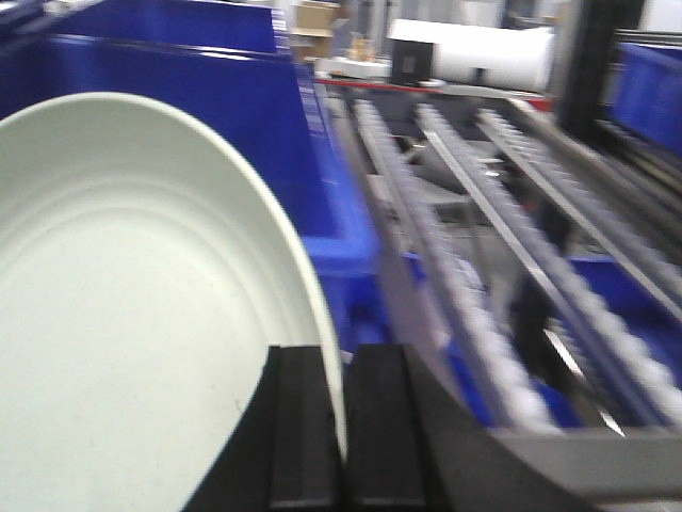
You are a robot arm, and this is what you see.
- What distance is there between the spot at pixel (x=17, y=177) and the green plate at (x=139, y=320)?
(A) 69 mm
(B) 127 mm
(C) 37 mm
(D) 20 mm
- A
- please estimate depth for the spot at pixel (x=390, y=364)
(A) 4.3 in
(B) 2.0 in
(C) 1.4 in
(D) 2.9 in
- A
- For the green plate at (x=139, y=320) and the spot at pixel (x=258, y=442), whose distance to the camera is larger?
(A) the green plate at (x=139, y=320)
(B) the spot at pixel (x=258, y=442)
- A
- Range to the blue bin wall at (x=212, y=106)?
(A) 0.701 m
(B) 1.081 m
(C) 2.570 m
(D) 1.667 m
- A
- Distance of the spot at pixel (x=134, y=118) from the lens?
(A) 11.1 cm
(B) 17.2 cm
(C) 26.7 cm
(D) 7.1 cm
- B
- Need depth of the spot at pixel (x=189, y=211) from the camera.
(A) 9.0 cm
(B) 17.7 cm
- B
